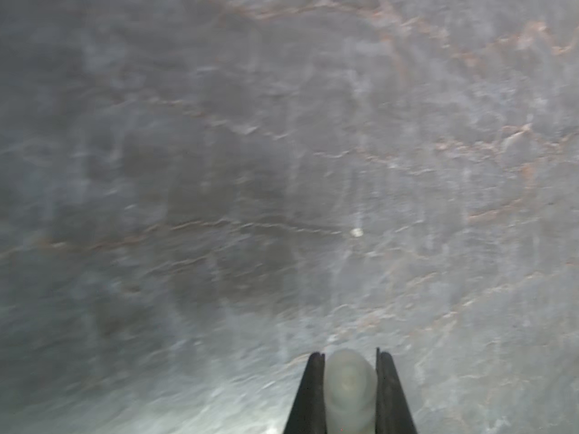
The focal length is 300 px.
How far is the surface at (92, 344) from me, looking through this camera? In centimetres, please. 10.4 cm
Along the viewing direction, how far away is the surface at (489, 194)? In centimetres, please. 16.4 cm
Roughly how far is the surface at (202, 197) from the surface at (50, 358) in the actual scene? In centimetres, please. 5.6 cm
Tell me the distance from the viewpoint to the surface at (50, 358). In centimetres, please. 10.2 cm
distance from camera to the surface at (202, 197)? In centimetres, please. 11.0 cm
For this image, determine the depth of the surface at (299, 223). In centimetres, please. 12.3 cm
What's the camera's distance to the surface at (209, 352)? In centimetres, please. 11.6 cm
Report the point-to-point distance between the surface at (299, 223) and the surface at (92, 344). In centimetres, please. 7.1 cm
